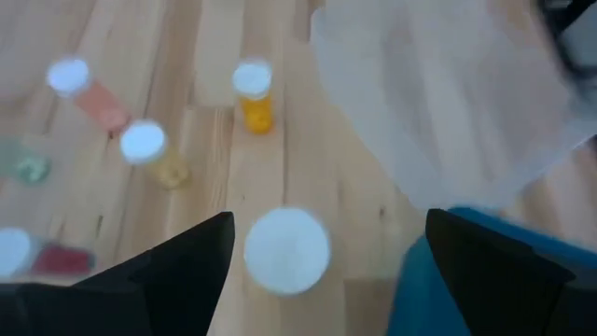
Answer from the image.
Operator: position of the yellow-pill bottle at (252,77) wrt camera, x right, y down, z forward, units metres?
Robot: [-0.034, -0.064, 0.207]
